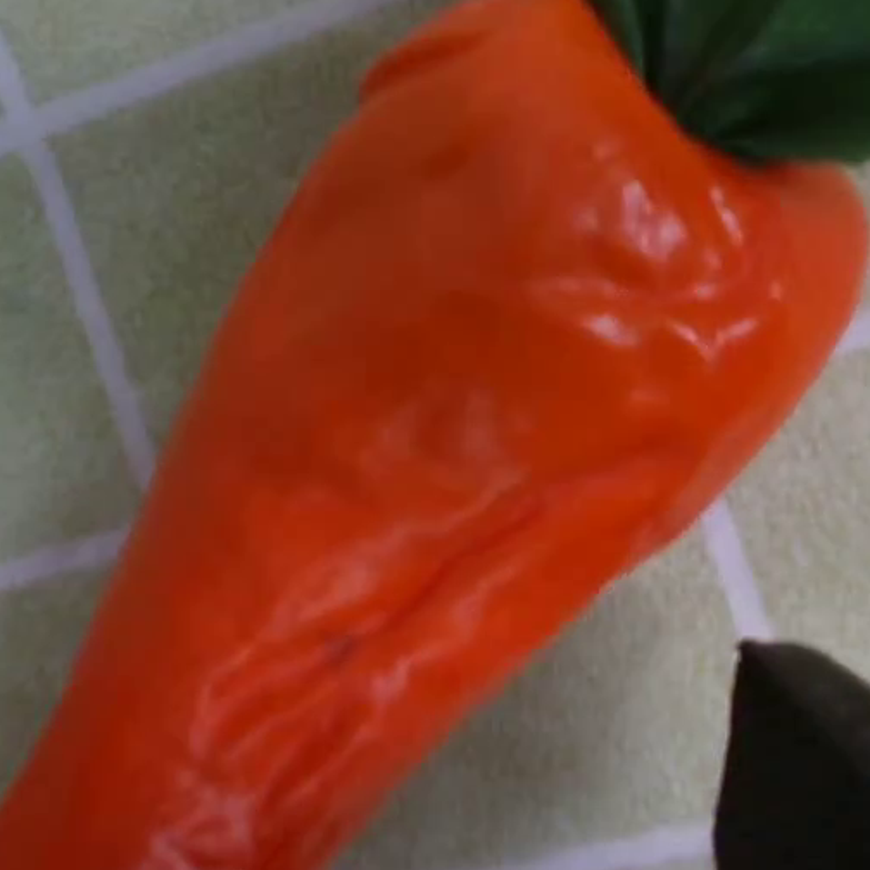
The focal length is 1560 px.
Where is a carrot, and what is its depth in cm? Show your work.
Position in the image: (539, 320)
Endpoints: (362, 93), (757, 449)
Apparent span = √((757 − 362)² + (449 − 93)²) = 532 px
Physical span ≈ 3.6 cm
Distance from the camera = focal length × physical span ÷ apparent span = 1560 × 3.6 ÷ 532 = 10.6 cm
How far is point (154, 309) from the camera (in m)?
0.14
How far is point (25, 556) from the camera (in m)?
0.15
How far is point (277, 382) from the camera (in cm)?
10.9
